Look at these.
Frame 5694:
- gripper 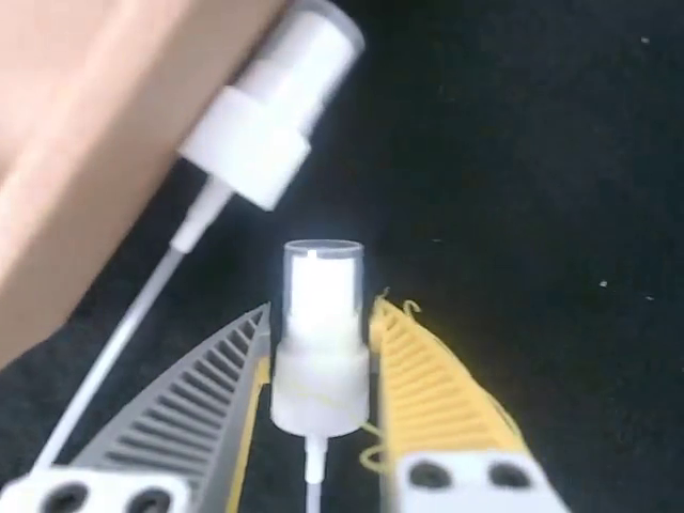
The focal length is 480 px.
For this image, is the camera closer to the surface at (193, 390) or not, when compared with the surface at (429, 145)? Yes.
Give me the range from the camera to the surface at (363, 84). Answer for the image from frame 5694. 13.1 cm.
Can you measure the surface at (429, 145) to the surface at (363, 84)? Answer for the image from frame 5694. 2.4 cm.
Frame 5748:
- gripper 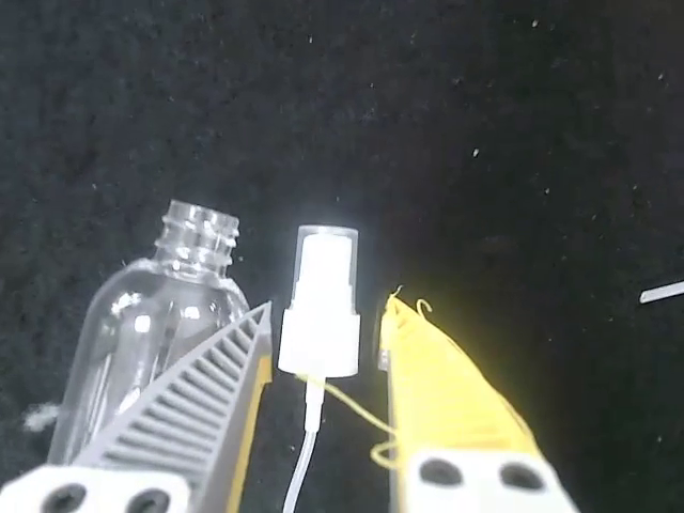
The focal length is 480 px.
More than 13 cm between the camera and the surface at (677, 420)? Yes.
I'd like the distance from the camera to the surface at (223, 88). 15.2 cm.
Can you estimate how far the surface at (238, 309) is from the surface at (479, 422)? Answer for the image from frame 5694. 7.6 cm.
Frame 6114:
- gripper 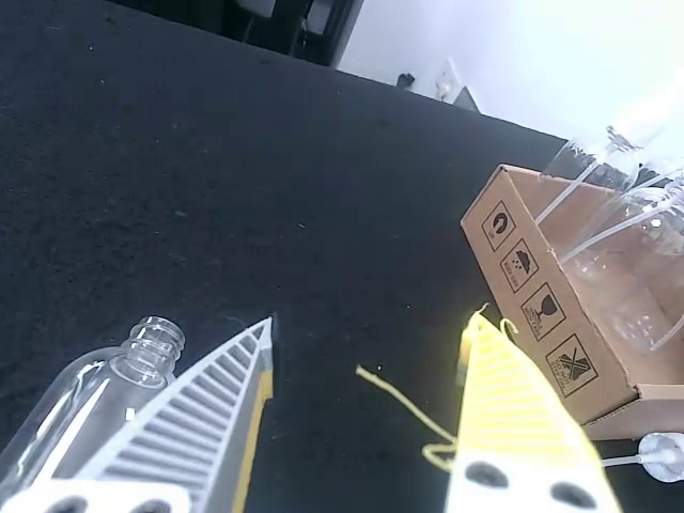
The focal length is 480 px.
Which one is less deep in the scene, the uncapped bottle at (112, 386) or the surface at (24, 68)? The uncapped bottle at (112, 386).
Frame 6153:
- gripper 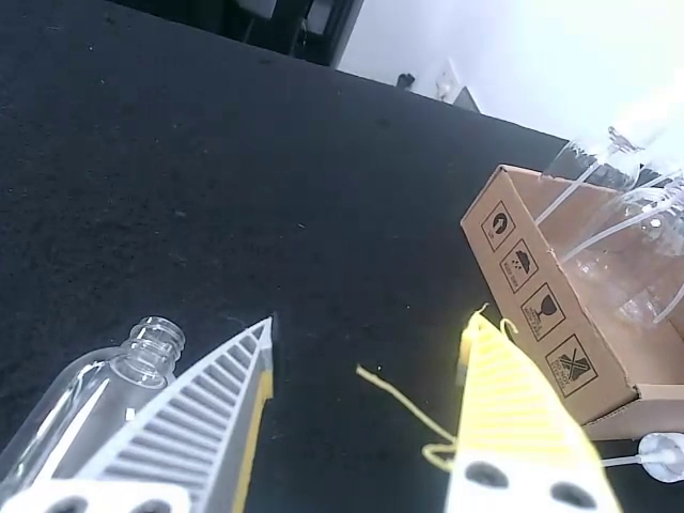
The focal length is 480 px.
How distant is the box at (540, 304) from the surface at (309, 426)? 16.7 cm.
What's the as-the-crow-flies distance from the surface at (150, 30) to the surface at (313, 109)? 15.5 cm.
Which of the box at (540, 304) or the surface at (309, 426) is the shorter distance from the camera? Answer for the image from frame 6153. The surface at (309, 426).
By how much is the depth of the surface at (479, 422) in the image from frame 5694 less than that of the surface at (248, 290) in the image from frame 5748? 6.3 cm.
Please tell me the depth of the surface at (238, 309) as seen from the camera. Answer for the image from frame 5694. 14.2 cm.
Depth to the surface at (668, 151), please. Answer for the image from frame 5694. 13.3 cm.
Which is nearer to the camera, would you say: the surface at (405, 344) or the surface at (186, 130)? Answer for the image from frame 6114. The surface at (405, 344).
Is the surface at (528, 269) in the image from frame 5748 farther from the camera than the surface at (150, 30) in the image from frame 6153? No.
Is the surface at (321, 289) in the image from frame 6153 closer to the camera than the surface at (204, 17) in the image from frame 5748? No.
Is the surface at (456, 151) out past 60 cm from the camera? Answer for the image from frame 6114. No.
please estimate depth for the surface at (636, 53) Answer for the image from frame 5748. 16.1 cm.
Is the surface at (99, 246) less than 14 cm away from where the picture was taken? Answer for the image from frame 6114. No.
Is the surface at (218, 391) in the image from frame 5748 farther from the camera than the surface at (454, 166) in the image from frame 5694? No.
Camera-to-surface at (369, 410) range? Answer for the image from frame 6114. 24.9 cm.
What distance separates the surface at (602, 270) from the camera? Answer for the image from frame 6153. 40.2 cm.
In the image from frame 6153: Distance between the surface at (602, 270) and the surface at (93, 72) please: 42.5 cm.
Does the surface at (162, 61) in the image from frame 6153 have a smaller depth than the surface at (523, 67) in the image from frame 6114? Yes.
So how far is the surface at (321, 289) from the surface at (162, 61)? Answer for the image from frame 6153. 24.3 cm.
